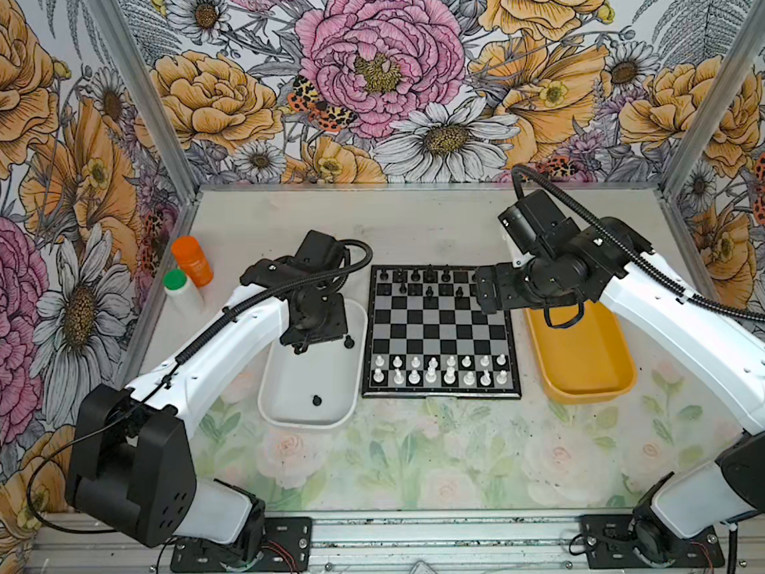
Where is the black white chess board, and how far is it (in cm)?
(429, 331), 97.0 cm
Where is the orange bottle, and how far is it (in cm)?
(191, 257), 100.2 cm
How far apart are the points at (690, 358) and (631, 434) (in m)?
0.45
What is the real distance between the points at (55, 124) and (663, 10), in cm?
109.3
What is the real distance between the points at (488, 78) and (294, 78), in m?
0.41
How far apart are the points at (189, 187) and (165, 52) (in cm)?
35.4
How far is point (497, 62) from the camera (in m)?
1.04
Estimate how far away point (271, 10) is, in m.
0.96
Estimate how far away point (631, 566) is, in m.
0.73
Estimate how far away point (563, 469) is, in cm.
82.4
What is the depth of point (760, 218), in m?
0.98
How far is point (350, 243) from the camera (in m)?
0.77
